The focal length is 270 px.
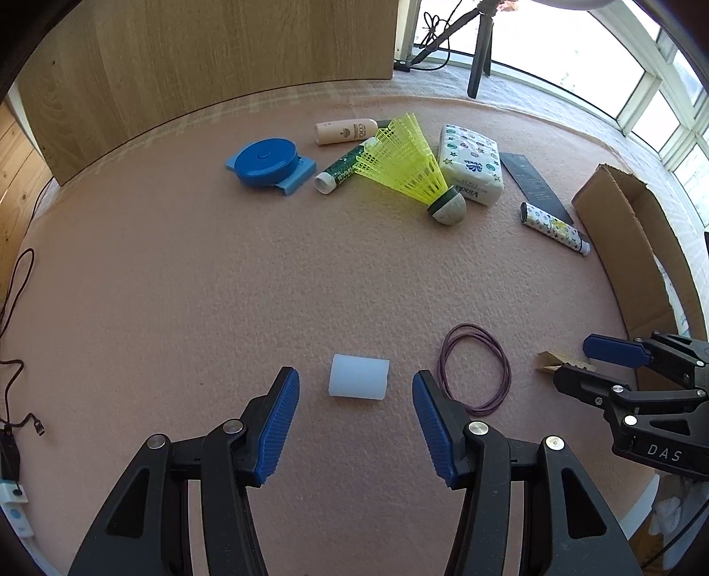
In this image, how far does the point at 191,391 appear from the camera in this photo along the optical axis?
13.3 cm

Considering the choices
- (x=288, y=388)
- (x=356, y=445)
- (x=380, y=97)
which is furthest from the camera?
(x=380, y=97)

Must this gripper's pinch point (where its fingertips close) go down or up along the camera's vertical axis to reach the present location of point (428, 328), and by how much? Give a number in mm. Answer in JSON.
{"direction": "up", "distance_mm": 20}

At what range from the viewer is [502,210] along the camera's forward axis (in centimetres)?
19.6

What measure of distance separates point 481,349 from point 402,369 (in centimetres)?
5.2

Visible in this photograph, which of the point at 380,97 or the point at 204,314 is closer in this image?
the point at 204,314

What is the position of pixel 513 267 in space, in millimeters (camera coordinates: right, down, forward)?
(115, -26, 176)

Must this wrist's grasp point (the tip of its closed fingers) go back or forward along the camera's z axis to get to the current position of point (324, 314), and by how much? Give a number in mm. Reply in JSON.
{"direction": "forward", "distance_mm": 24}

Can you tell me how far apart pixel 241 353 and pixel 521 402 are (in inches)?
6.78

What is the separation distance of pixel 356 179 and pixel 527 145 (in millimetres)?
239

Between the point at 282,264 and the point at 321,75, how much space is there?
28.8 centimetres

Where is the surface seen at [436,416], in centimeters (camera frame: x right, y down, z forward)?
(2.7, 3.8, 8.3)

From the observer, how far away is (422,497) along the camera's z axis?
4.70 inches

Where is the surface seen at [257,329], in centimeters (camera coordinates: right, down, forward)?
(-5.6, 1.5, 14.9)

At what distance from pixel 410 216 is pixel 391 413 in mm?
130

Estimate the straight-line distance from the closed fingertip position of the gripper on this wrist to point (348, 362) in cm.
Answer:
0.8

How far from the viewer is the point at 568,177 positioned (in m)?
0.234

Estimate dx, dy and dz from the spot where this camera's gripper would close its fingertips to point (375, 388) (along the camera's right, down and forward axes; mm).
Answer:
(10, 8, 1)

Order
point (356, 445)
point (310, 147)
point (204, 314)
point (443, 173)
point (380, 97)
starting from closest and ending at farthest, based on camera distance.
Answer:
point (356, 445) < point (204, 314) < point (443, 173) < point (310, 147) < point (380, 97)

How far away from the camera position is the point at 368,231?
17.8 centimetres

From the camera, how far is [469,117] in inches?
9.99

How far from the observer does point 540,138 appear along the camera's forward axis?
262 mm

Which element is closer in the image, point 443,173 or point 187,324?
point 187,324

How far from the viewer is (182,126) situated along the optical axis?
233 mm

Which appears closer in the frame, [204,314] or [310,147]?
[204,314]

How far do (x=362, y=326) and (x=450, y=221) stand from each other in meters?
0.094

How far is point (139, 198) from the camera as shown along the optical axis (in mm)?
186
